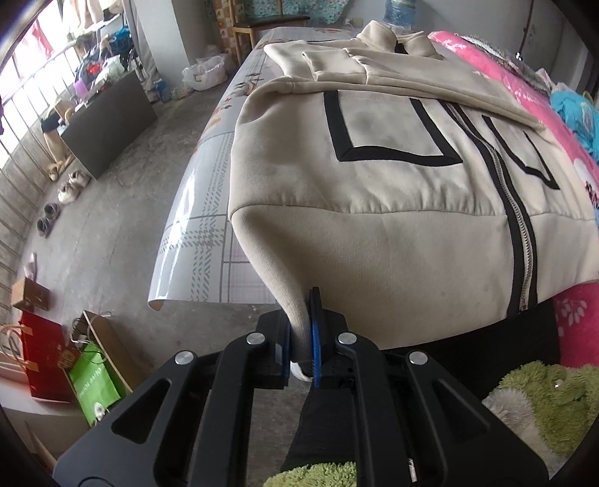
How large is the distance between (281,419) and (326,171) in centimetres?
60.3

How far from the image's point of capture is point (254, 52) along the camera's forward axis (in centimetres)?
35.8

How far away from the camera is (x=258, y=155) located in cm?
15.6

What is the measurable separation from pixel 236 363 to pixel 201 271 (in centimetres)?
9.0

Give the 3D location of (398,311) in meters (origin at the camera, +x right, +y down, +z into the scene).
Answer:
(0.059, 0.044, 0.126)

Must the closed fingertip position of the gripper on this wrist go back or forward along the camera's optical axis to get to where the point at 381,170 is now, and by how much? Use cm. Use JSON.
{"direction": "forward", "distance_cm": 3.3}

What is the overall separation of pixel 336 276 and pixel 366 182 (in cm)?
7.3

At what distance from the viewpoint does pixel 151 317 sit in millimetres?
598

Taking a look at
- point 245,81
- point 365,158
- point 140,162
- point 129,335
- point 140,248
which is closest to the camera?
point 365,158

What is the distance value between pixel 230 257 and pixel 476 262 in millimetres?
174

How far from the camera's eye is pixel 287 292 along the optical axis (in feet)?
0.354

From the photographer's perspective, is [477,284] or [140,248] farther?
[140,248]

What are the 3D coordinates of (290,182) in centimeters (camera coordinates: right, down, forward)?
(-0.7, -3.6, 14.5)

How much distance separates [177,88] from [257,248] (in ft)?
5.801

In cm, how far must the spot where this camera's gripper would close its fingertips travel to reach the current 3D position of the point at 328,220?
5.0

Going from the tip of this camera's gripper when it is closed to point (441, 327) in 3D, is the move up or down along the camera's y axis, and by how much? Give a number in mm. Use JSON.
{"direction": "down", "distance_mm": 25}

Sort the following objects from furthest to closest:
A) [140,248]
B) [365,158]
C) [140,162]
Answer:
1. [140,162]
2. [140,248]
3. [365,158]

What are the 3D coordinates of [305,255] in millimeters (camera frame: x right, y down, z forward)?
(3, 9, 129)

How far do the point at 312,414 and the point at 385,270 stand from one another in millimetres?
151

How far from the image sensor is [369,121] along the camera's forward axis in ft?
0.648

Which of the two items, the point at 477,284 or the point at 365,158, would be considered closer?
the point at 477,284

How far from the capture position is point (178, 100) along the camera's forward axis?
120.8cm

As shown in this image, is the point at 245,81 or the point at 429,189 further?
the point at 245,81

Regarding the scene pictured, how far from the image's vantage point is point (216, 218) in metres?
0.159

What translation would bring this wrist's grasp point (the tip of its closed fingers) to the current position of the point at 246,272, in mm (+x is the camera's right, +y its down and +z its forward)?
(-34, -14, 10)

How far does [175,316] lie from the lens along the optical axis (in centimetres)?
60.2

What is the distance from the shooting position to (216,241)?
15.0 centimetres
